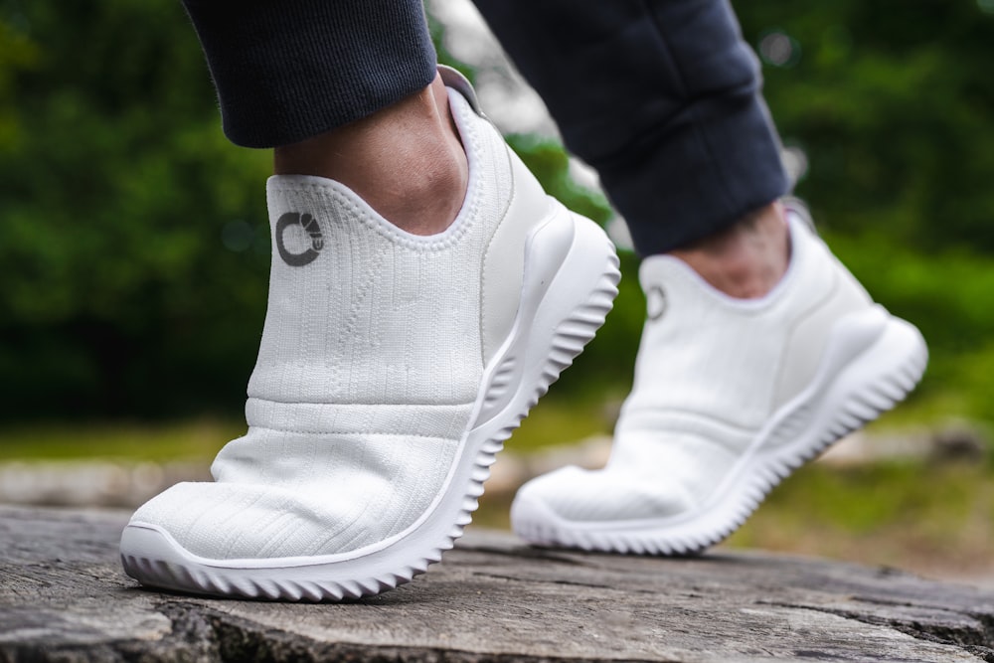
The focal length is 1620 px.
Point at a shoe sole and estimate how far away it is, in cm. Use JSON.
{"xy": [494, 417], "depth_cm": 70.3}
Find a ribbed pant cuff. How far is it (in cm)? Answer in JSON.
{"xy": [698, 177], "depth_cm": 91.0}
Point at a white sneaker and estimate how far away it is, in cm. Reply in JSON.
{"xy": [384, 385], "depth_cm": 66.4}
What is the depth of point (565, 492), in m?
0.895
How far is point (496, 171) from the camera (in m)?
0.728
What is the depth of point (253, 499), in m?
0.642
